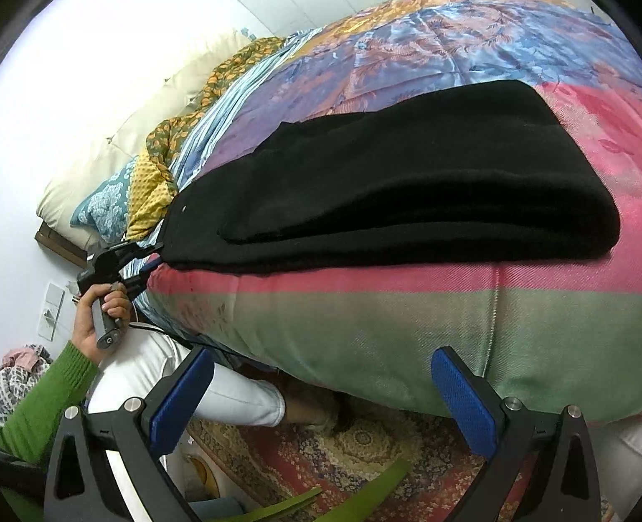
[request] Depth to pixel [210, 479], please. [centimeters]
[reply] approximately 67.8 cm
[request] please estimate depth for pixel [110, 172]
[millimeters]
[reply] approximately 758 mm
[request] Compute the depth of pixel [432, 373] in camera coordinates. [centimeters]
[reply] approximately 10.3 cm
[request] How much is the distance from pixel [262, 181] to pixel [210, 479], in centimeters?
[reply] approximately 110.0 cm
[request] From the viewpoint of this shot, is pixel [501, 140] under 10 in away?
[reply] yes
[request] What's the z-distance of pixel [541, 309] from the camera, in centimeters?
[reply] approximately 8.7 cm
